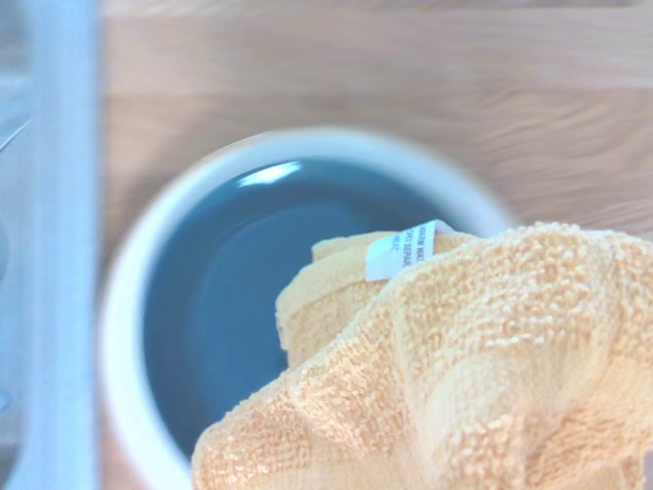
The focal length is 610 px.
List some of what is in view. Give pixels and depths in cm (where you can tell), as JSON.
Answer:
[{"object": "blue plate", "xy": [215, 307], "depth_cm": 36.3}, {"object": "cloth", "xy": [469, 369]}]

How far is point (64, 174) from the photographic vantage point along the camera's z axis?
375mm

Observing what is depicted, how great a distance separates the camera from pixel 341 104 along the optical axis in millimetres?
378

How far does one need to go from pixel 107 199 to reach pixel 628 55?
0.329 m

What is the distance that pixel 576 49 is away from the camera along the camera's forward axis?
37.6 centimetres

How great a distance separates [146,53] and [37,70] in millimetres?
67

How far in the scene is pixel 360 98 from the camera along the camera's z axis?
0.378m

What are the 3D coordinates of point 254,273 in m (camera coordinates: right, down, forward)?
(-0.048, 0.015, 0.365)

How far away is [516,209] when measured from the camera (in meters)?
0.372

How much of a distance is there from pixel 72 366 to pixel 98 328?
0.027 m

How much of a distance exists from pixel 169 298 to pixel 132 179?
0.262 feet

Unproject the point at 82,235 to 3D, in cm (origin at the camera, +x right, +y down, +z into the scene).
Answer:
(-15.3, -0.8, 37.2)

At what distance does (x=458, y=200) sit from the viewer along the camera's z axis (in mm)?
357

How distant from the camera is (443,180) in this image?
0.362 meters

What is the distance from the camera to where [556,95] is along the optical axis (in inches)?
14.77
